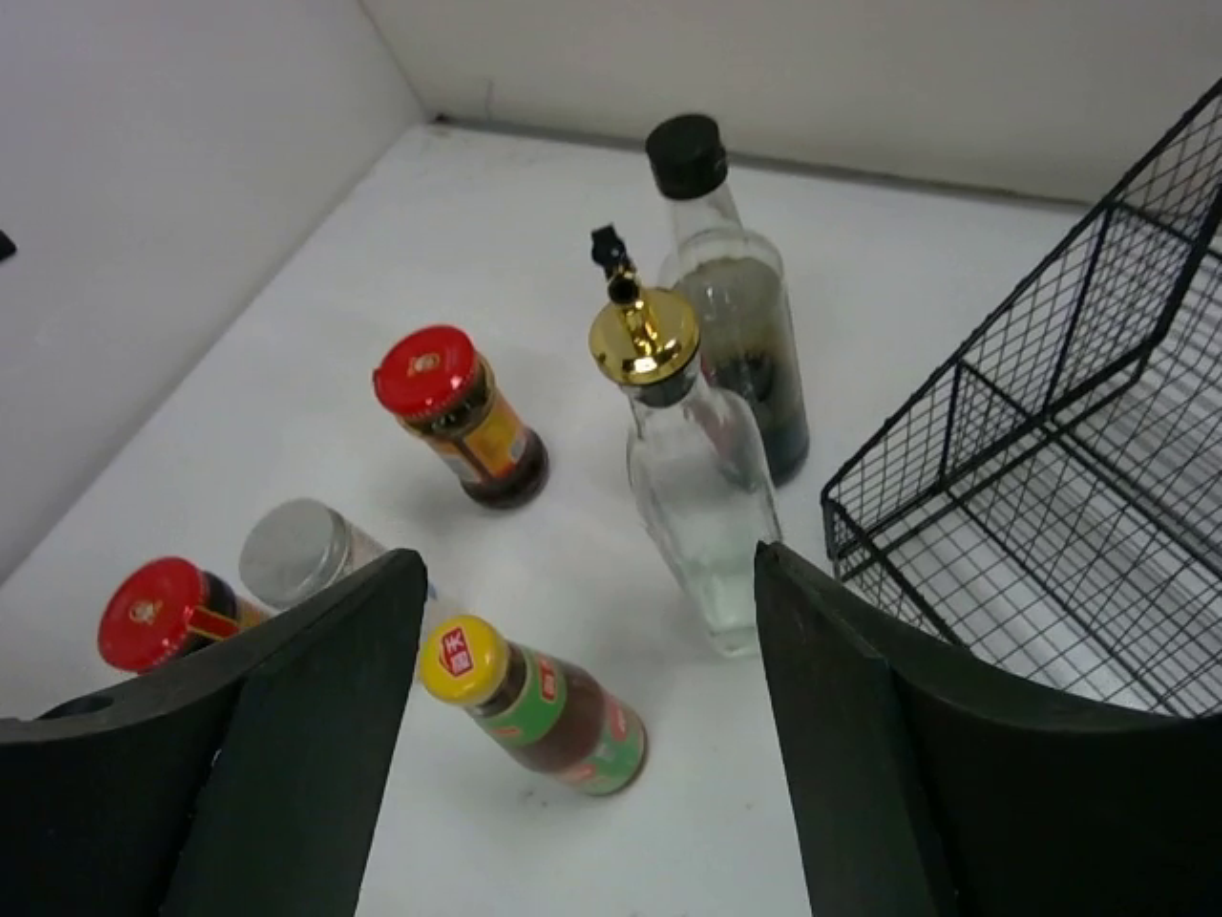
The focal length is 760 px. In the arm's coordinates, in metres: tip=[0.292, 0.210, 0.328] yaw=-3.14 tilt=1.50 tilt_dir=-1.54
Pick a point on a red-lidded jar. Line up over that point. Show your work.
Red-lidded jar: pixel (172, 610)
Where the gripper would land: (777, 827)
Gap right in the image ≈ -0.299 m
Gap up in the image ≈ 0.102 m
Image right, in the arm's axes = (cos(yaw), sin(yaw)) = (cos(-3.14), sin(-3.14)) = (-1.000, -0.002)
Image up, in the arm's axes = (-sin(yaw), cos(yaw)) = (0.002, -1.000)
Move = gap right × image right + gap up × image up = -0.299 × (-1.000, -0.002) + 0.102 × (0.002, -1.000) = (0.299, -0.101) m
New position = tip + move = (0.292, 0.210) + (0.299, -0.101) = (0.591, 0.109) m
Distance to move = √(0.299² + (-0.101)²) = 0.316 m
Lined up before the move (within 0.02 m)? 0.316 ≥ 0.02, so no
